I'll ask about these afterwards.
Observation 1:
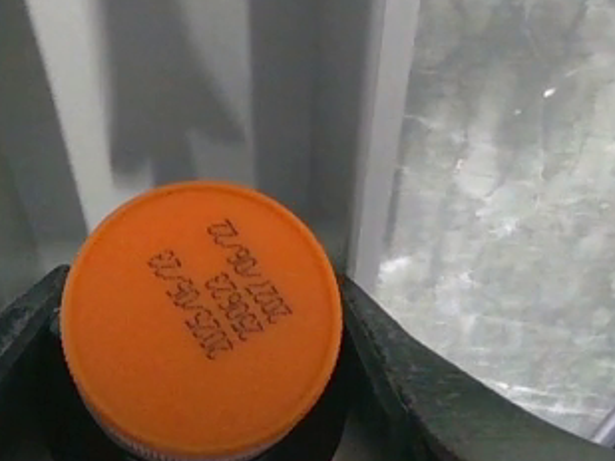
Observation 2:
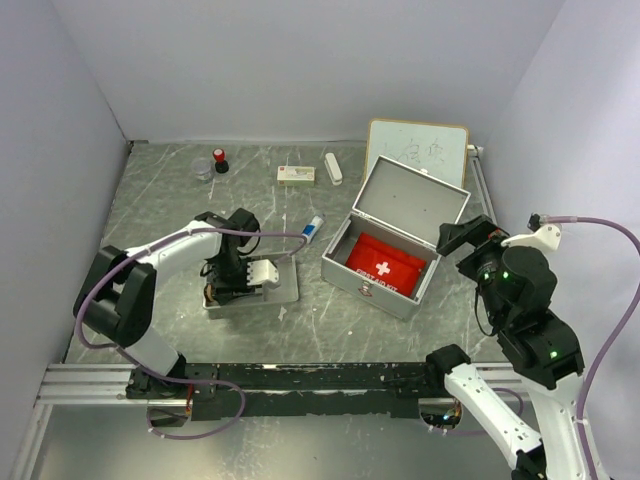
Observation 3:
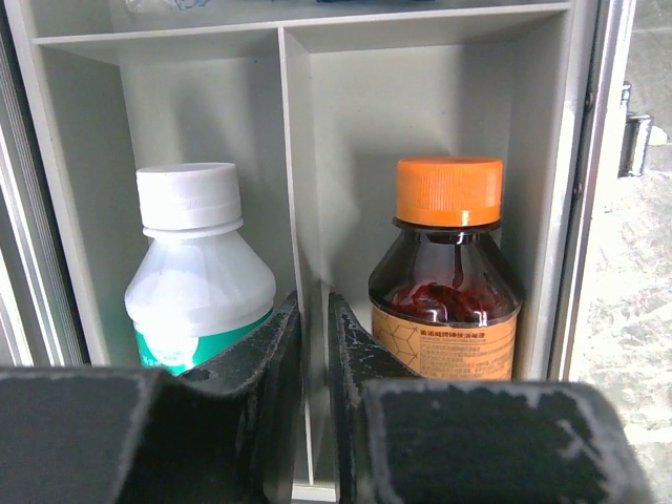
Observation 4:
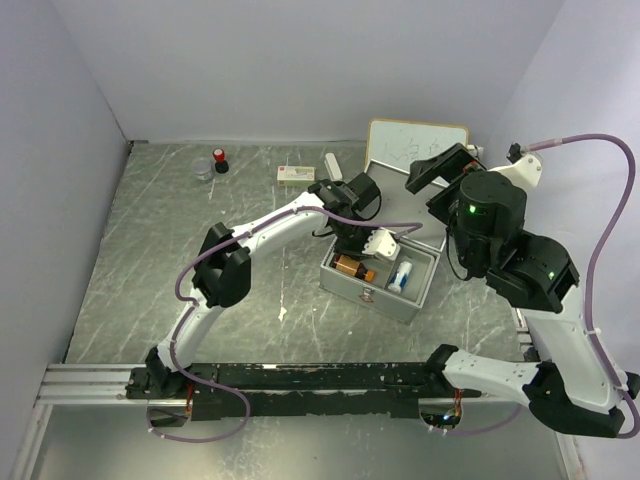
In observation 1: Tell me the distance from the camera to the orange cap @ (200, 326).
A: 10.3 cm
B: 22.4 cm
A
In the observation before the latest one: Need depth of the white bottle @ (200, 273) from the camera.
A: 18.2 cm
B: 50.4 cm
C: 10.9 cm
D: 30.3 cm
C
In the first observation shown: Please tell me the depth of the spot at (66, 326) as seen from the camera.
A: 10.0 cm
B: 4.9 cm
A
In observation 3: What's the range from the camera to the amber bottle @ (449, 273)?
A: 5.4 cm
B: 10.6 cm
B
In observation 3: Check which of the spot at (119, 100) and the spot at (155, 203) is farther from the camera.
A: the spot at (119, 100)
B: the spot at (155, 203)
A
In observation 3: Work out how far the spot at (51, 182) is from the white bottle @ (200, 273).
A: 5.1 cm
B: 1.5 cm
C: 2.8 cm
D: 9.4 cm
A
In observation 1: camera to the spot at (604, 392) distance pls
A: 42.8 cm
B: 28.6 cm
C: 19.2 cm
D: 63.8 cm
B
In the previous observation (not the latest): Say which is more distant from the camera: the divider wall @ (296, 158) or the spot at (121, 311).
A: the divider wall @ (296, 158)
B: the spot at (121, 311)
B
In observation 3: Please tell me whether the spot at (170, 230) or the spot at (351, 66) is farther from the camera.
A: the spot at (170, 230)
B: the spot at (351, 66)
B
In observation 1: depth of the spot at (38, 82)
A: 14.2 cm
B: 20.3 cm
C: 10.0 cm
A
